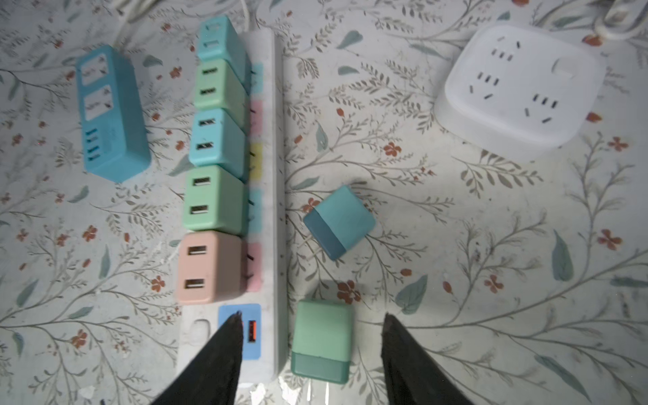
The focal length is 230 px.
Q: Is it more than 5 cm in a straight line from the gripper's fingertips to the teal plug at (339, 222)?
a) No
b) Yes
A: b
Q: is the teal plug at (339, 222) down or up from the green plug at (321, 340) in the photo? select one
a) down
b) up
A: b
